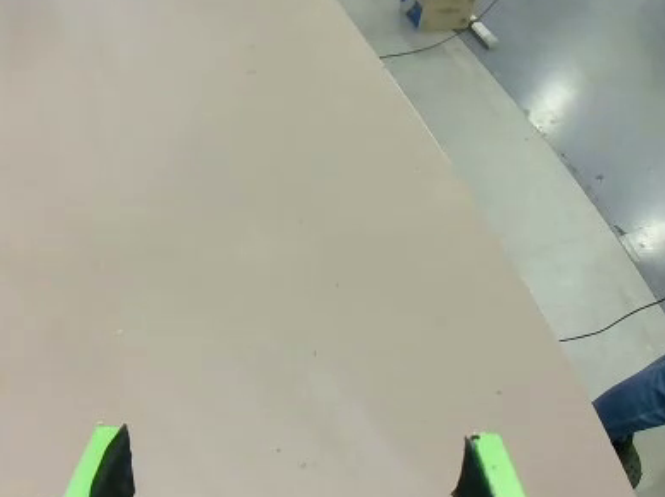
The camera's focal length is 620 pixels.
Give me the range from the camera to point (149, 345). Answer in cm.
57.3 centimetres
How far does the camera sit from point (498, 58) in cm?
218.6 centimetres
What distance separates point (35, 417) from the camera in cm?
52.7 centimetres
Find the depth of point (653, 86). Answer in cm.
212.0 centimetres
Depth to point (298, 228), please. Answer in cm.
65.0 centimetres
depth of point (187, 298)
Answer in cm.
60.3 centimetres
Tell me the distance from the viewpoint to point (385, 292). Answer in cm.
60.6 centimetres
